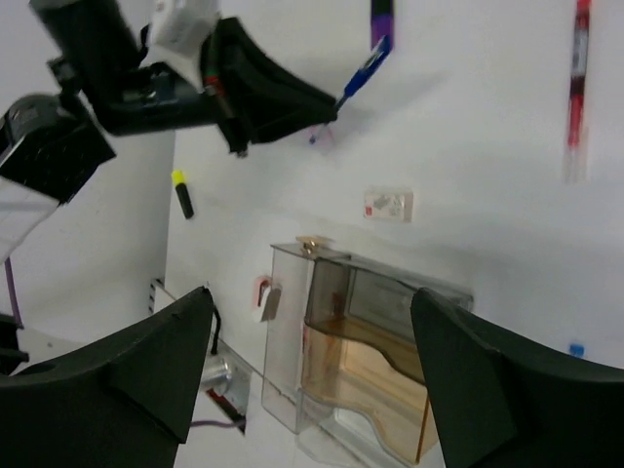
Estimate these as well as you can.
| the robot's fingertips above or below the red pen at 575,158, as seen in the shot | below |
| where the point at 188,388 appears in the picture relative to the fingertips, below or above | below |
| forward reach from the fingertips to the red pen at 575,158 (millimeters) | 162 |
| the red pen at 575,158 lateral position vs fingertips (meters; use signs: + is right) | +0.208 |
